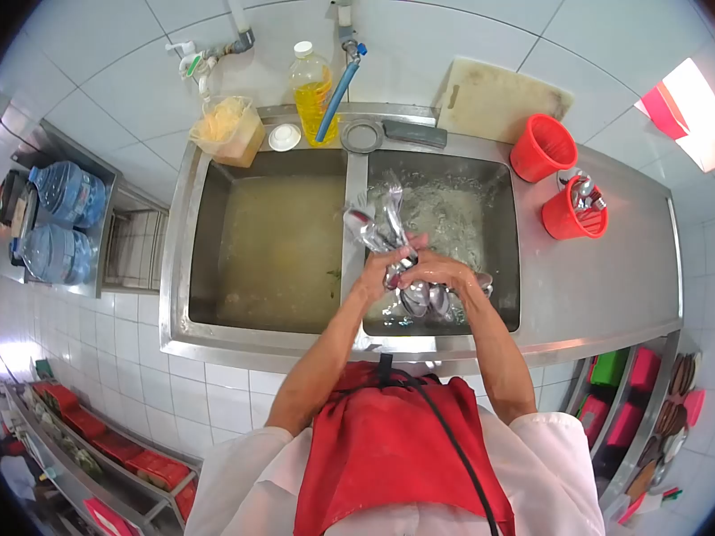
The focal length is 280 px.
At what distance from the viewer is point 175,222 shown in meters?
0.603

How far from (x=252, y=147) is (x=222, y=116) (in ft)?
0.391

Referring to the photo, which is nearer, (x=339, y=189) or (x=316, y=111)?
(x=316, y=111)

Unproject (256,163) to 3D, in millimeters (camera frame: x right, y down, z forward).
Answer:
(-289, -297, 707)

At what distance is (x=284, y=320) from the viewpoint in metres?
0.750

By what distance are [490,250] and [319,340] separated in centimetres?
59.8

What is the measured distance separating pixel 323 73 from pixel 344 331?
472 mm

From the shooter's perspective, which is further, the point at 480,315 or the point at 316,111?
the point at 316,111

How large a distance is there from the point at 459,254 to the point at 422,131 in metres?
0.355

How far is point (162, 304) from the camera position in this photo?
0.581 meters

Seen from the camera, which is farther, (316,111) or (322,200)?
(322,200)

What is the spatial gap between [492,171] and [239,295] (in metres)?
0.865

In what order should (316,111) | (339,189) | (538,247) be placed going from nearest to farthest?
(316,111)
(538,247)
(339,189)

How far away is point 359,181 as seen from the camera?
25.03 inches

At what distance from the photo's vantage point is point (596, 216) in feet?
1.647

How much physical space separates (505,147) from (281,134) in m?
0.622

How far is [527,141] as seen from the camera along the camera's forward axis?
52.0 cm

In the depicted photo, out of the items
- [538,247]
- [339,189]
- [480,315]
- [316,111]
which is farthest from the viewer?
[339,189]

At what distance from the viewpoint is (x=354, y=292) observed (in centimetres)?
48.5

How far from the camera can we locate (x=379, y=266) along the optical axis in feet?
1.557

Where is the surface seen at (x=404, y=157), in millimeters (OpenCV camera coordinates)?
(130, -309, 719)

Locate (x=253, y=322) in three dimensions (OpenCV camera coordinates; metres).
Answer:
(-0.302, 0.157, 0.746)

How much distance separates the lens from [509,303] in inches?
25.63
